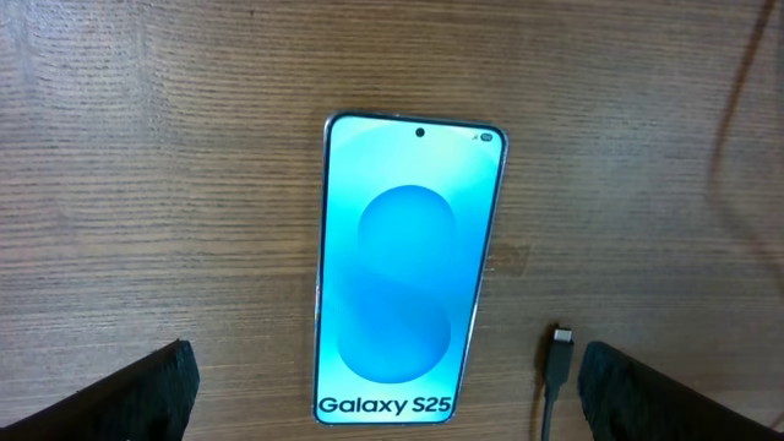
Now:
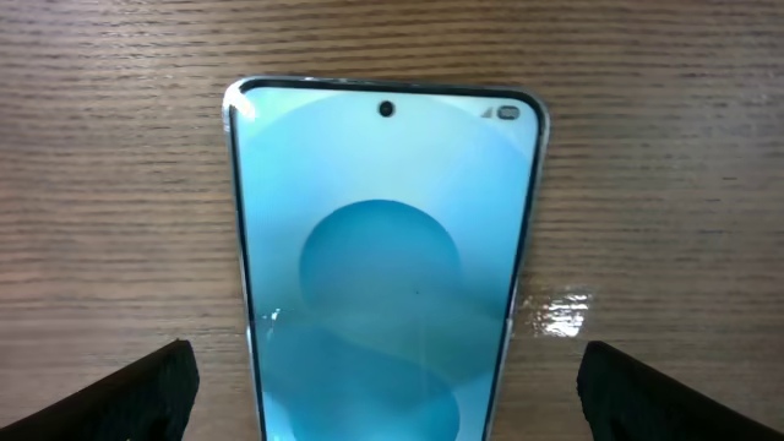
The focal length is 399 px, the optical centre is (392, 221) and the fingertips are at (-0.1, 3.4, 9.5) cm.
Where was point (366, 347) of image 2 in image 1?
[394, 283]
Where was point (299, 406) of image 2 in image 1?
[346, 324]
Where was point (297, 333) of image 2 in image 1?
[352, 271]
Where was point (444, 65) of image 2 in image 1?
[449, 108]
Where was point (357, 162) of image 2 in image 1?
[400, 163]
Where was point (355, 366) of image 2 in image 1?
[387, 297]
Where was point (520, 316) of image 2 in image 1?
[488, 264]
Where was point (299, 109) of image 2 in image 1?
[370, 131]
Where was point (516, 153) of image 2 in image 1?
[490, 161]
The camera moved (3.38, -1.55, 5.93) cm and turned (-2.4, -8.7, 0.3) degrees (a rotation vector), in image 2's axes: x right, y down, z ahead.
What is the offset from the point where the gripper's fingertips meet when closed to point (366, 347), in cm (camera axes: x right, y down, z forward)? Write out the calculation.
In image 1: (394, 283)
Lens distortion: small
Without the rotation = (394, 283) rotated by (2.4, 8.7, -0.3) degrees = (455, 266)
Shift in x = 455 - 366 = 89 px
Pixels from centre = 455 - 392 = 63 px
Depth = (focal length * move right - pixels from centre * move ahead) / shift = (399 * 3.38 - 63 * 5.93) / 89 = (1348.62 - 373.59) / 89 = 975.03 / 89 = 11.0 cm
Right of the camera = (x - centre x) * depth / focal length = (366 - 392) * 11.0 / 399 = -0.7 cm
Down from the camera = (y - centre y) * depth / focal length = (347 - 221) * 11.0 / 399 = 3.5 cm
From the fingertips = (right, down, depth) - fingertips = (-0.7, 3.5, 11.0) - (-0.1, 3.4, 9.5) = (-0.6, 0.1, 1.5) cm
Would closing now pinch that exact spot? maybe
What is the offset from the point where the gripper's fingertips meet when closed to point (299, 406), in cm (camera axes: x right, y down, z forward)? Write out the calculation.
In image 1: (346, 324)
Lens distortion: small
Without the rotation = (346, 324) rotated by (2.4, 8.7, -0.3) degrees = (407, 306)
Shift in x = 407 - 299 = 108 px
Pixels from centre = 407 - 392 = 15 px
Depth = (focal length * move right - pixels from centre * move ahead) / shift = (399 * 3.38 - 15 * 5.93) / 108 = (1348.62 - 88.95) / 108 = 1259.67 / 108 = 11.7 cm
Right of the camera = (x - centre x) * depth / focal length = (299 - 392) * 11.7 / 399 = -2.7 cm
Down from the camera = (y - centre y) * depth / focal length = (406 - 221) * 11.7 / 399 = 5.4 cm
From the fingertips = (right, down, depth) - fingertips = (-2.7, 5.4, 11.7) - (-0.1, 3.4, 9.5) = (-2.6, 2.0, 2.2) cm
Would closing now pinch that exact spot? no
